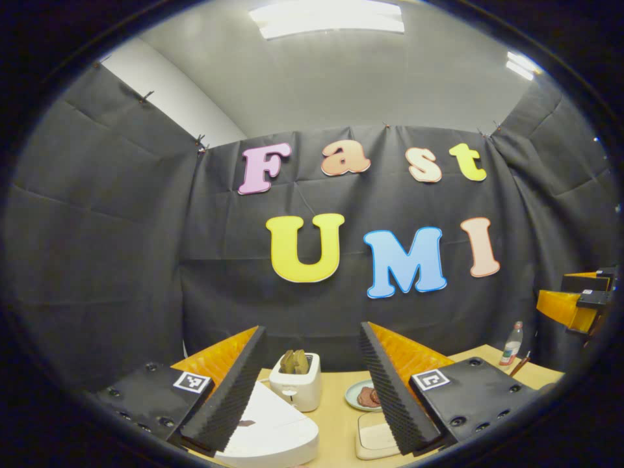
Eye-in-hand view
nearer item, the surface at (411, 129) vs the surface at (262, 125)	surface at (411, 129)
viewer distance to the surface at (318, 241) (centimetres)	87.4
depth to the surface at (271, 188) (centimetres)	102.1
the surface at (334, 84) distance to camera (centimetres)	187.4
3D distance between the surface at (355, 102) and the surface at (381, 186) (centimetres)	210.1
